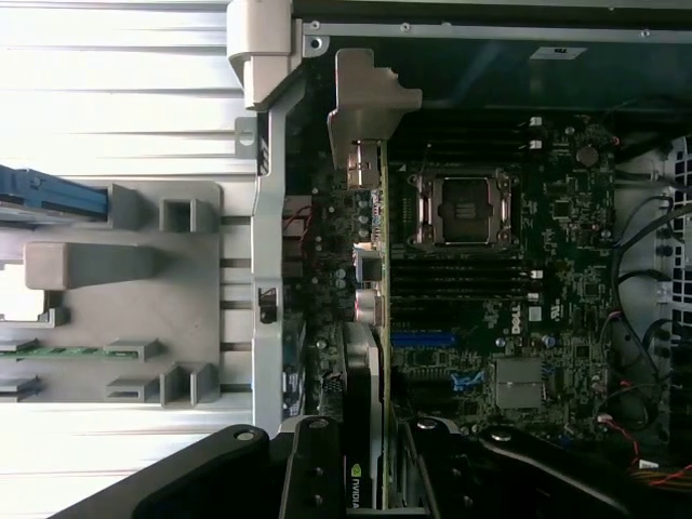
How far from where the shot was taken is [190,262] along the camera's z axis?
39.6 centimetres

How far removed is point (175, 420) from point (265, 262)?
25.3 centimetres

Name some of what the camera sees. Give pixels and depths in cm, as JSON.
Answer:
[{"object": "gpu", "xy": [374, 325], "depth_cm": 15.4}]

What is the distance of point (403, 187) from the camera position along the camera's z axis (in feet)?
1.259

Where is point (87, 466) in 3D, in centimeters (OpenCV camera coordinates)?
(-24.6, 19.3, 40.1)

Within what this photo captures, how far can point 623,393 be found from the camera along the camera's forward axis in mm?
391

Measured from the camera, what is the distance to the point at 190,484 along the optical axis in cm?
8.2

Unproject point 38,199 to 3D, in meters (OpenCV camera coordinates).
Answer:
(-0.199, -0.042, 0.273)

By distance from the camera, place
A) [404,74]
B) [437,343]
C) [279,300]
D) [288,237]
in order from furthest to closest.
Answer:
[437,343]
[288,237]
[404,74]
[279,300]

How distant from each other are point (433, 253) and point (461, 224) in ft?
0.120

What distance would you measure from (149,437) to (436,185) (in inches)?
14.03

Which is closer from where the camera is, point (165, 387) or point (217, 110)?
point (165, 387)

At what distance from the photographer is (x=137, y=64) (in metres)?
0.394

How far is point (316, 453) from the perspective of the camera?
9.3 cm

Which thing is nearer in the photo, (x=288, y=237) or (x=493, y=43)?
(x=493, y=43)

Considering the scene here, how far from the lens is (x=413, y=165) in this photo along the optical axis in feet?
1.258

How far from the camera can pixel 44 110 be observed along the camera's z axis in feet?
1.293
